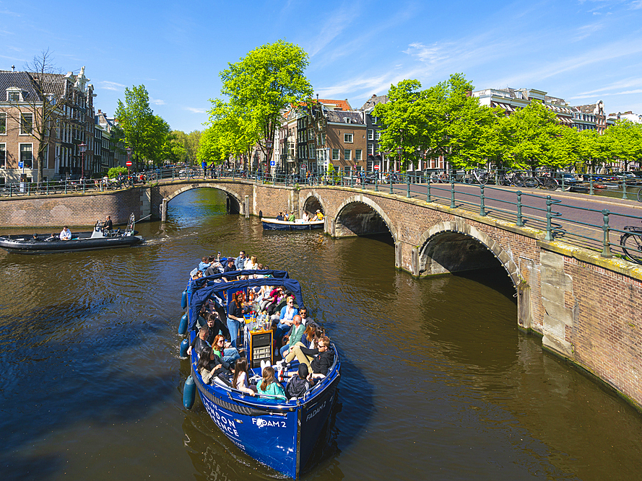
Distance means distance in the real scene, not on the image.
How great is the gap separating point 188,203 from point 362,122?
2911cm

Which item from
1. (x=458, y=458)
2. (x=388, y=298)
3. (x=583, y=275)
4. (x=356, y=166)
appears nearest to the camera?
(x=458, y=458)

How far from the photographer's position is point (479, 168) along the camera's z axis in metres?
48.2

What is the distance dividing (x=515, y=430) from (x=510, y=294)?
398 inches

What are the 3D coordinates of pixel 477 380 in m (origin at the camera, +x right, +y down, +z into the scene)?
(4.32, 3.87, 11.50)

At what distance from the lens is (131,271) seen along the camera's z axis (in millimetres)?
22540

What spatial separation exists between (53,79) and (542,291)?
57273 mm

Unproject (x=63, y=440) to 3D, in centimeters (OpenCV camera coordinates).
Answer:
(-555, 433, 880)

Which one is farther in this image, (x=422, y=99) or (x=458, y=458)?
(x=422, y=99)

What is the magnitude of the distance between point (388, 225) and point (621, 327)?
15.0 m

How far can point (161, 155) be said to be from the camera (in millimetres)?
65113

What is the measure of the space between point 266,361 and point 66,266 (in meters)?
18.9

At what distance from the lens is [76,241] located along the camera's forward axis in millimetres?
26043

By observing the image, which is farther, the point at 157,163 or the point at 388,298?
the point at 157,163

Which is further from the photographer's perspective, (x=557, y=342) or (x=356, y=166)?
(x=356, y=166)

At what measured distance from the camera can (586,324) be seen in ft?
36.1

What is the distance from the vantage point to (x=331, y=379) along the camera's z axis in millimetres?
8382

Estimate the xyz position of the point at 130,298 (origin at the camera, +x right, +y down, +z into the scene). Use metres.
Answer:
(-8.42, 2.58, 18.06)

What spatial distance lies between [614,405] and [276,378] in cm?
802

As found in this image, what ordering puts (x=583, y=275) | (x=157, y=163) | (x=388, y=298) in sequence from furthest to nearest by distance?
(x=157, y=163)
(x=388, y=298)
(x=583, y=275)

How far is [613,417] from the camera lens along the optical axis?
31.0 feet

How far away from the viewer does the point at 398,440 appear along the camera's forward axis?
8.94 m

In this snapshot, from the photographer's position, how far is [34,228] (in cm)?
3426
